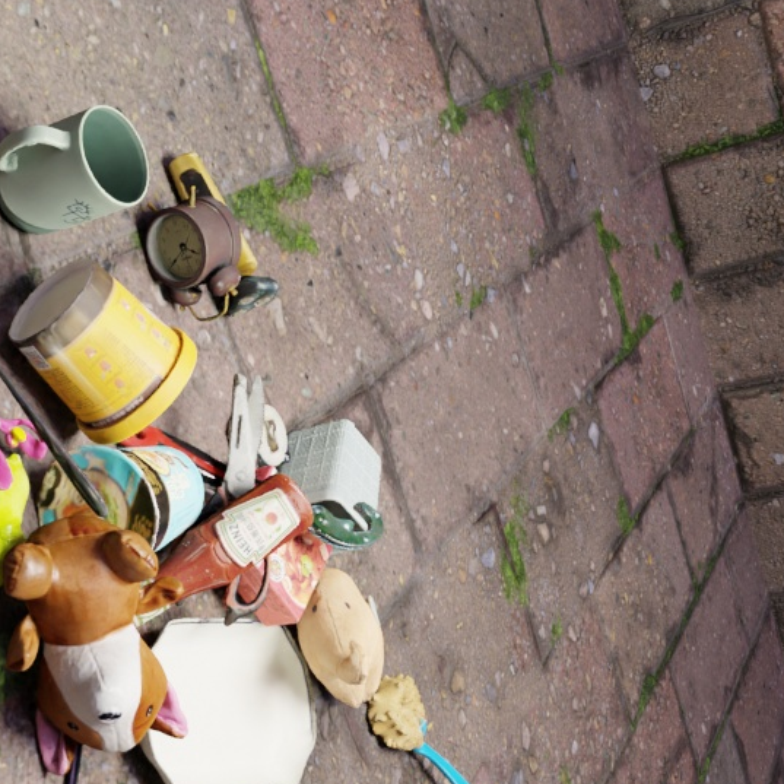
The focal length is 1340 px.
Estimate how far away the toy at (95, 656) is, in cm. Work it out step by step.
Endpoints: (88, 508), (96, 750)
Physical size ≈ 18.4 cm
Size in pixels = √((96 − 88)² + (750 − 508)²) = 242 px
Distance = focal length × physical size ÷ size in pixels = 1340 × 18.4 ÷ 242 = 101.9 cm
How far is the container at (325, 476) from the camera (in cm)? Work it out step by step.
Endpoints: (338, 419), (338, 549)
Physical size ≈ 13.4 cm
Size in pixels = 549 − 419 = 130 px
Distance = focal length × physical size ÷ size in pixels = 1340 × 13.4 ÷ 130 = 138.1 cm
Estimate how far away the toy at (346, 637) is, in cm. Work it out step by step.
Endpoints: (340, 570), (340, 702)
Physical size ≈ 12.9 cm
Size in pixels = 702 − 570 = 132 px
Distance = focal length × physical size ÷ size in pixels = 1340 × 12.9 ÷ 132 = 131.0 cm
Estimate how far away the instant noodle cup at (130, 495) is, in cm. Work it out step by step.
Endpoints: (45, 473), (203, 510)
Physical size ≈ 13.4 cm
Size in pixels = √((203 − 45)² + (510 − 473)²) = 162 px
Distance = focal length × physical size ÷ size in pixels = 1340 × 13.4 ÷ 162 = 110.8 cm
